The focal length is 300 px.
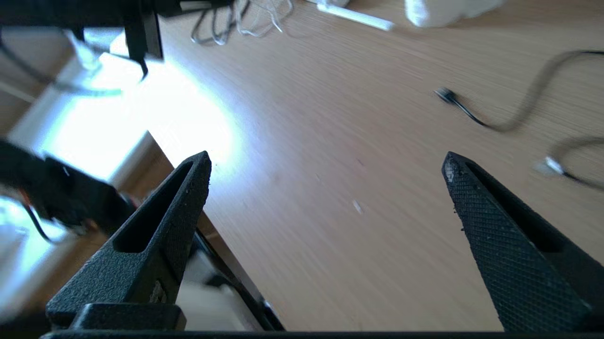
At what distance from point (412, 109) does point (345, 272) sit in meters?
0.213

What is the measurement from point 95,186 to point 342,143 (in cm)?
41.5

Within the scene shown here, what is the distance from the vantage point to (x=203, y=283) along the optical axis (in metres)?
0.506

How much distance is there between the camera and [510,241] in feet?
0.249

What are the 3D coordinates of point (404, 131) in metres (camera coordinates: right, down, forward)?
(0.124, -0.046, 0.366)

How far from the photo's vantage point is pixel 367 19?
461mm

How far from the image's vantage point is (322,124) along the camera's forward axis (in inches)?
17.14

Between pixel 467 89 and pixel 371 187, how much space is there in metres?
0.157

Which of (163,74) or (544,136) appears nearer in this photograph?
(544,136)

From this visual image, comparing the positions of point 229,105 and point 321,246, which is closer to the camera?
point 321,246

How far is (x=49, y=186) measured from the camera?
0.457 meters

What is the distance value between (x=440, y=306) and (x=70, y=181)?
0.551 metres

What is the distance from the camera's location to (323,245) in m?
0.380

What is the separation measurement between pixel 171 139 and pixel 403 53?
0.478 metres

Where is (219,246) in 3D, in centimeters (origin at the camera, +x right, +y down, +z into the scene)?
(-14.2, 13.4, 52.9)

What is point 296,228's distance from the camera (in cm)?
40.8

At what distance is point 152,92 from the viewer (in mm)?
745

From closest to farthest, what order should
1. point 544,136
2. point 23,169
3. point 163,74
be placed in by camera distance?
point 544,136 → point 23,169 → point 163,74

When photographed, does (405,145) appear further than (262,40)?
No

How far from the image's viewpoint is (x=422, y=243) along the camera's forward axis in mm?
316

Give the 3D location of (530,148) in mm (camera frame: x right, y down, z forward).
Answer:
(222, -21, 292)

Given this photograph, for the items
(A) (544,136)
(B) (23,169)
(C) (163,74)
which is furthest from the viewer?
(C) (163,74)

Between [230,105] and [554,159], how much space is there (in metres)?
0.485
